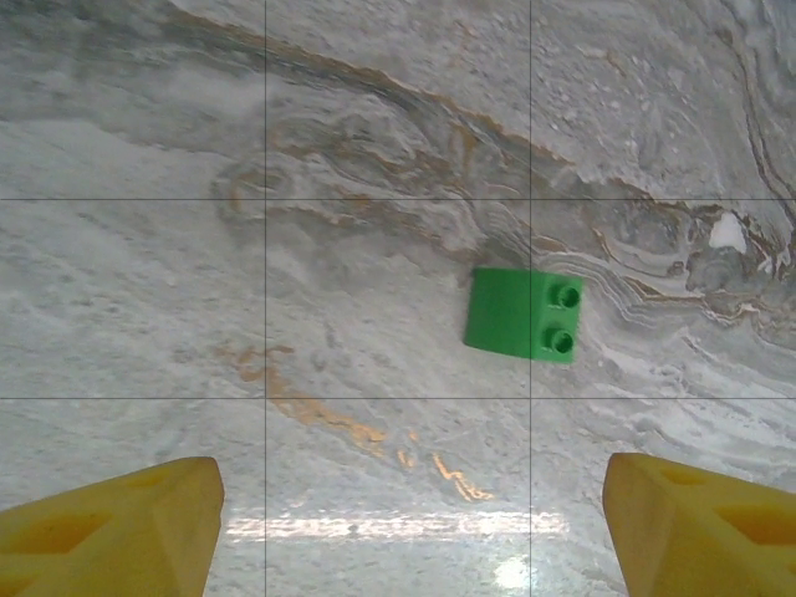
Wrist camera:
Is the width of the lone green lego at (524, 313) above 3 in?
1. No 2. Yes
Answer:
1.
